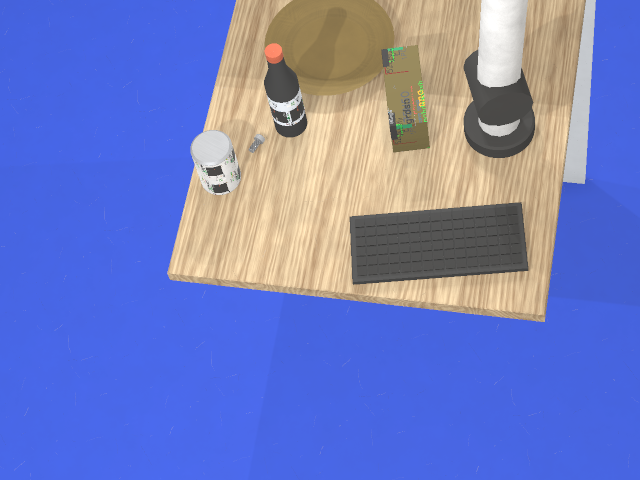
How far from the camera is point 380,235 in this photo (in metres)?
2.76

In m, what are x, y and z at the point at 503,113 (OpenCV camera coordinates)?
(0.313, -0.216, 2.708)

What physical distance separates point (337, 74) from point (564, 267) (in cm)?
104.6

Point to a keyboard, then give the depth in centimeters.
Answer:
[438,243], 273.2 centimeters

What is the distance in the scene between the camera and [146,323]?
12.501 ft

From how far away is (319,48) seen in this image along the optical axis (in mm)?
2974

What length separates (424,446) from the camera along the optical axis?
3.58m

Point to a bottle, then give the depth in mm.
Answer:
[284,94], 2770 mm

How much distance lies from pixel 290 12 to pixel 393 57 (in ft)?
0.88

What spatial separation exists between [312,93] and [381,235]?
12.70 inches

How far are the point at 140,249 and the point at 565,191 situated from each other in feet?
3.45

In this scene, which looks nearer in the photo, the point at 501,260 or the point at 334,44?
the point at 501,260

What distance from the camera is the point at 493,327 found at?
3.70 meters

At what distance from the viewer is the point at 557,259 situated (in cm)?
376.4

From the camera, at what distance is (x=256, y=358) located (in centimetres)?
373.2

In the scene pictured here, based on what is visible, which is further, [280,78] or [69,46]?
[69,46]

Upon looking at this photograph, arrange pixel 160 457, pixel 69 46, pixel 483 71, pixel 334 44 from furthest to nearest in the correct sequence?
pixel 69 46 → pixel 160 457 → pixel 334 44 → pixel 483 71

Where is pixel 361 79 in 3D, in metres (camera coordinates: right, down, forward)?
(0.076, -0.295, 2.913)

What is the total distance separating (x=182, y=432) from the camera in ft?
12.02
